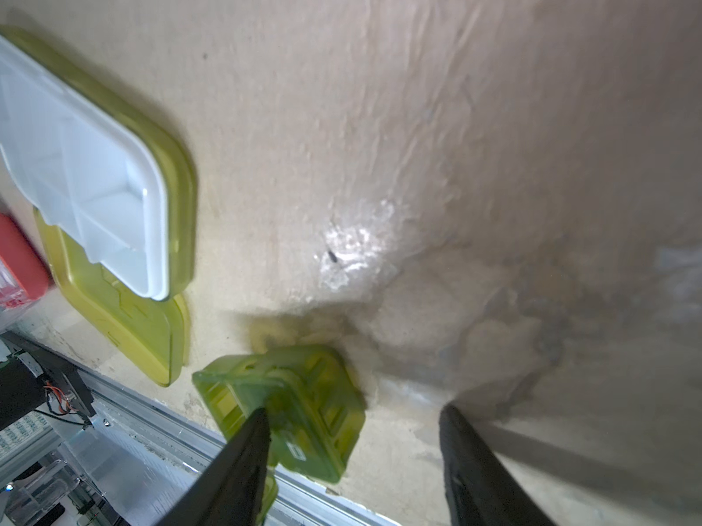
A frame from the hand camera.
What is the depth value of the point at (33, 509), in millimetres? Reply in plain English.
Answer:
The camera is separated from the point at (33, 509) by 735 mm.
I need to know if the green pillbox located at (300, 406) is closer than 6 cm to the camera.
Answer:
nope
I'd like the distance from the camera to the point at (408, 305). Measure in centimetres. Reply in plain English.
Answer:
Looking through the camera, the point at (408, 305) is about 8.6 cm away.
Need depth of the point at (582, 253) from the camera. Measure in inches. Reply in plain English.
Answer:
From the viewpoint of this photo, the point at (582, 253) is 2.4 in away.
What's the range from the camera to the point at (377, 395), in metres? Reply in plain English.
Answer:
The estimated depth of the point at (377, 395) from the camera is 0.109 m.
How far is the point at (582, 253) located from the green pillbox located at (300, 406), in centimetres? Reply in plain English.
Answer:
The point at (582, 253) and the green pillbox located at (300, 406) sit about 8.4 cm from each other.
